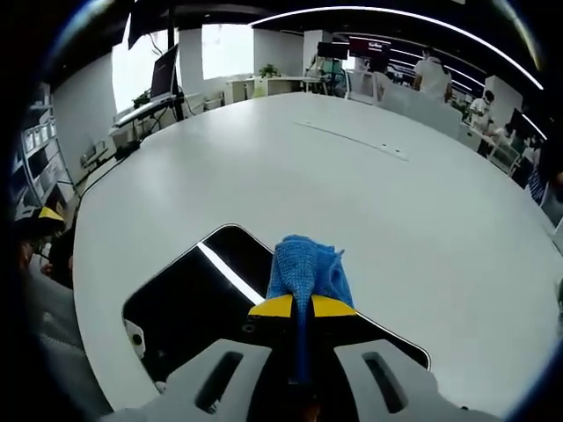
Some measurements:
- Tell me how far into the scene the point at column 431, row 181 sits, measured from the camera.
[a] 26 cm
[b] 42 cm
[c] 66 cm
[d] 104 cm
- a
- I want to know how far the point at column 158, row 217 is from the point at column 276, row 198.
[a] 16 cm
[b] 41 cm
[c] 25 cm
[d] 66 cm
- a
- I'm wondering how far the point at column 171, row 118 is from the point at column 431, row 181.
[a] 537 cm
[b] 300 cm
- b
- How far back from the lens is the point at column 276, row 198?
[a] 10 cm
[b] 22 cm
- b
- Camera-wise, the point at column 393, row 118 or the point at column 265, row 179, which is closer?
[a] the point at column 393, row 118
[b] the point at column 265, row 179
- b
- How far is the point at column 171, row 118 from where the picture was taken?
[a] 294 cm
[b] 201 cm
- b
